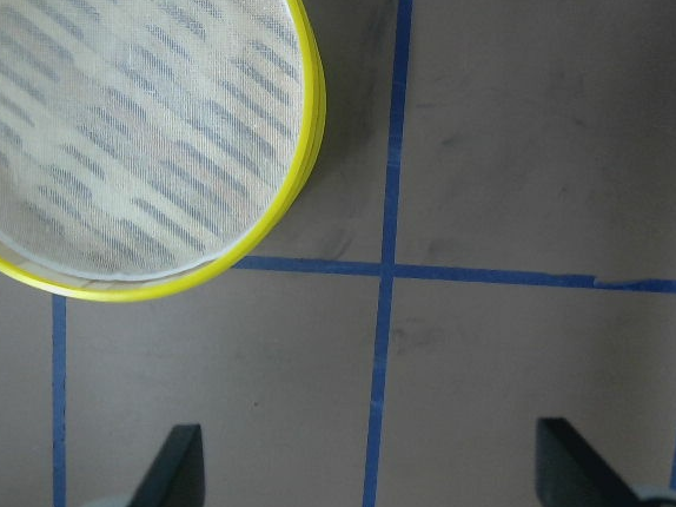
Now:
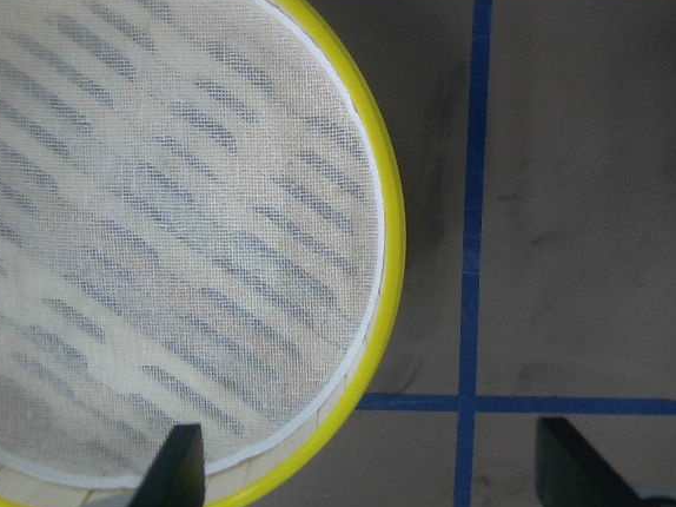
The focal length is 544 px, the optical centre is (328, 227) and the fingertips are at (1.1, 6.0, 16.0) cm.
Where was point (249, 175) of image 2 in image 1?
[214, 56]
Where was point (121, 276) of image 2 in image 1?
[118, 129]
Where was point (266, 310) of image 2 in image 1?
[224, 159]
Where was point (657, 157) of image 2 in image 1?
[543, 78]
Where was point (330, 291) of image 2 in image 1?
[271, 146]
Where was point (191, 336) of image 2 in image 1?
[168, 177]
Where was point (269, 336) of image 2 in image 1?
[225, 179]
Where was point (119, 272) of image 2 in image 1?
[117, 126]
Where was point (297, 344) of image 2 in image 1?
[245, 185]
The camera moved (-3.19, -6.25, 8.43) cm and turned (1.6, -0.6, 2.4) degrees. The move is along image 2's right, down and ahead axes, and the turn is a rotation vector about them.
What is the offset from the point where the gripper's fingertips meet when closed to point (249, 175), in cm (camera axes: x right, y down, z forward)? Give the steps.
Same point in image 1: (214, 56)
Lens distortion: small
With the camera's turn undone = (214, 56) rotated by (-1.6, 0.6, -2.4) degrees = (214, 78)
Parallax in y = 78 - 175 = -97 px
Pixels from centre = 78 - 227 = -149 px
Depth = (focal length × move down - pixels from centre × move ahead) / parallax = (544 × (-6.25) - (-149) × 8.43) / (-97) = (-3400 - (-1256.07)) / (-97) = -2143.93 / (-97) = 22.1 cm
Right of the camera = (x - centre x) × depth / focal length = (249 - 328) × 22.1 / 544 = -3.2 cm
Down from the camera = (y - centre y) × depth / focal length = (175 - 227) × 22.1 / 544 = -2.1 cm
Offset = (right, down, depth) - fingertips = (-3.2, -2.1, 22.1) - (1.1, 6.0, 16.0) = (-4.3, -8.1, 6.1) cm
Is that point where the fingertips would close? no
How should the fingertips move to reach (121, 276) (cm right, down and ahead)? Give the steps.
Same point in image 1: (118, 129)
Lens distortion: small
With the camera's turn undone = (118, 129) rotated by (-1.6, 0.6, -2.4) degrees = (122, 154)
Parallax in y = 154 - 276 = -122 px
Pixels from centre = 154 - 227 = -73 px
Depth = (focal length × move down - pixels from centre × move ahead) / parallax = (544 × (-6.25) - (-73) × 8.43) / (-122) = (-3400 - (-615.39)) / (-122) = -2784.61 / (-122) = 22.8 cm
Right of the camera = (x - centre x) × depth / focal length = (121 - 328) × 22.8 / 544 = -8.7 cm
Down from the camera = (y - centre y) × depth / focal length = (276 - 227) × 22.8 / 544 = 2.1 cm
Offset = (right, down, depth) - fingertips = (-8.7, 2.1, 22.8) - (1.1, 6.0, 16.0) = (-9.8, -3.9, 6.8) cm
Is that point where the fingertips would close? no
